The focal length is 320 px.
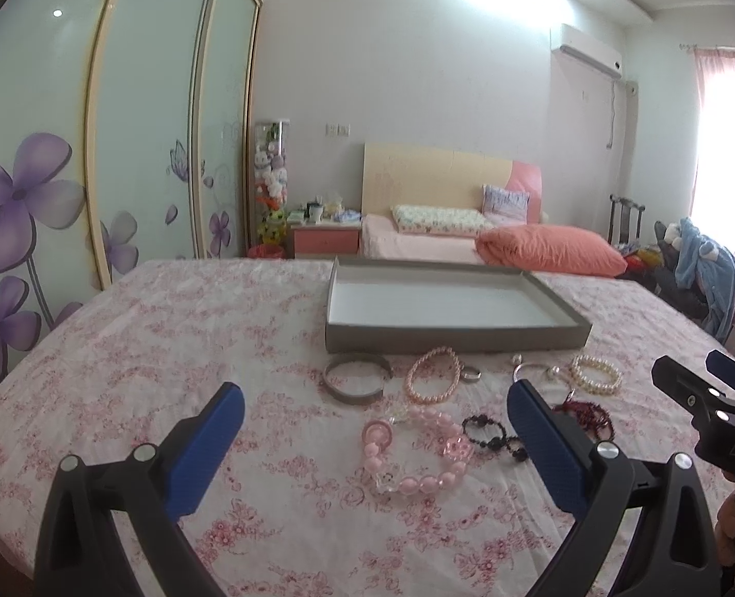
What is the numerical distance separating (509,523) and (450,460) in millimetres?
66

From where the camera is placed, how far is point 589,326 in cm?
32.3

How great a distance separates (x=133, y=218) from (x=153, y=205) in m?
0.154

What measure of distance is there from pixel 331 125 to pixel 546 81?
75.07 inches

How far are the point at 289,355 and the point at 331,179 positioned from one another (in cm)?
216.0

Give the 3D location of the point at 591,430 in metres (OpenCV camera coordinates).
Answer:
(0.202, 0.121, 0.216)

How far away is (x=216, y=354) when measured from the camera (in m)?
0.300

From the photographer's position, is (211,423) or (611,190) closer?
(211,423)

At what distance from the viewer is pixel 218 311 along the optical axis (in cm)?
38.2

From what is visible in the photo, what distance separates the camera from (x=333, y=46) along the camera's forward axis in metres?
1.795

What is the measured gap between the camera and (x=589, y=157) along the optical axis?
222.7 centimetres

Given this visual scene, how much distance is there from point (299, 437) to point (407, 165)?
2256 mm

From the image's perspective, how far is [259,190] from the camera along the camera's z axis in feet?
6.690

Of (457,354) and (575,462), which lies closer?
(575,462)

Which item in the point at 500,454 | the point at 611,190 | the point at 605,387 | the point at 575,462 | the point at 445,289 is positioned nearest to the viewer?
the point at 575,462

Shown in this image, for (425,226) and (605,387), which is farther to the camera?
(425,226)

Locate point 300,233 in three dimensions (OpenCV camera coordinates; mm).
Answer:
(-448, -434, 2053)

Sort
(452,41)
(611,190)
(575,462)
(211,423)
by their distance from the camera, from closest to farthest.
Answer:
(575,462)
(211,423)
(452,41)
(611,190)

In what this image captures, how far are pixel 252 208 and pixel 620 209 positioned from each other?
3.081 meters

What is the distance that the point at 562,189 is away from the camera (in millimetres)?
2356

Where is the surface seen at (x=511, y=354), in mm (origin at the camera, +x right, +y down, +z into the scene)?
(162, 64, 329)

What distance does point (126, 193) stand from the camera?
33.48 inches

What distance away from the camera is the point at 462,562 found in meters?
0.129
